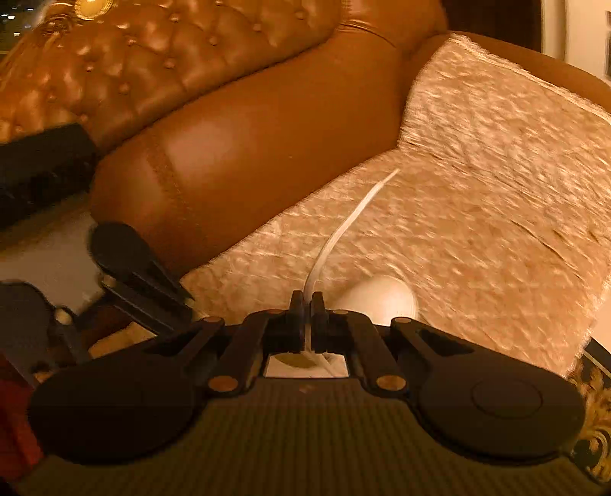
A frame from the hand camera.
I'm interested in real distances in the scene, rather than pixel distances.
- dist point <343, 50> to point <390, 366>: 0.61m
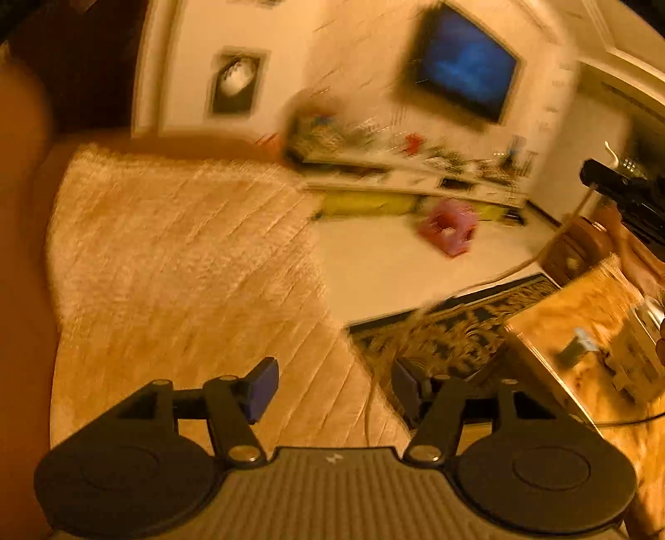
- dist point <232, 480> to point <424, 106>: 2.25m
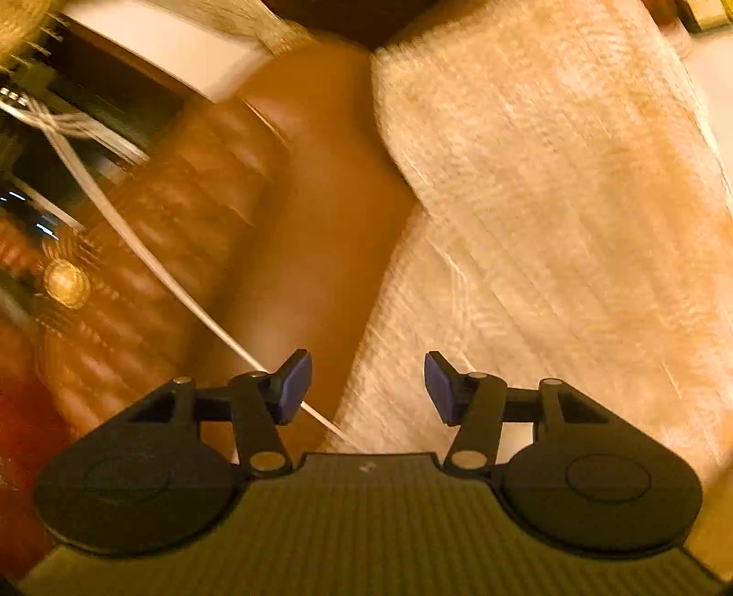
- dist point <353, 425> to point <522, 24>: 0.67m
